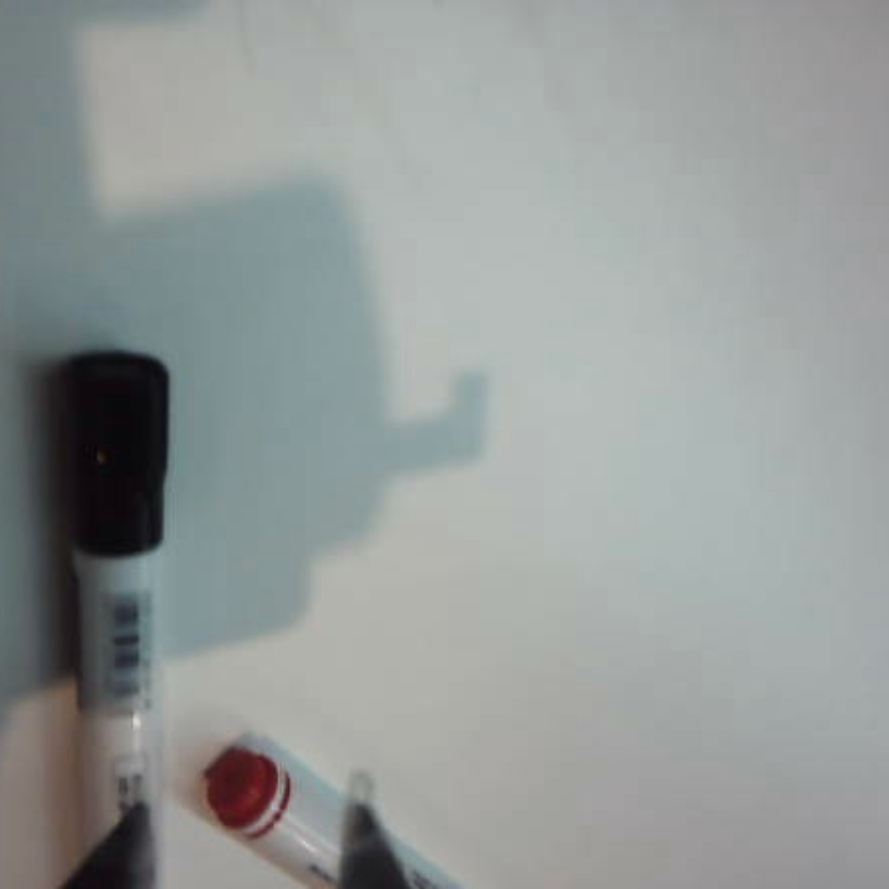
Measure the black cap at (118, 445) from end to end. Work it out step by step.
Real size ≈ 3.2 cm
Endpoints: (118, 352), (118, 554)
Apparent size = 554 − 352 = 202 px
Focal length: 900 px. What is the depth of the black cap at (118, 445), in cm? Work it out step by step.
Depth = focal length × real size / apparent size = 900 × 3.2 / 202 = 14.3 cm
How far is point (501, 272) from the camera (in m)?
0.173
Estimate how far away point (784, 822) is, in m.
0.284
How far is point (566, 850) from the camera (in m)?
0.244
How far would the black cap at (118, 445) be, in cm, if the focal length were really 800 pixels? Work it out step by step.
Depth = focal length × real size / apparent size = 800 × 3.2 / 202 = 12.7 cm
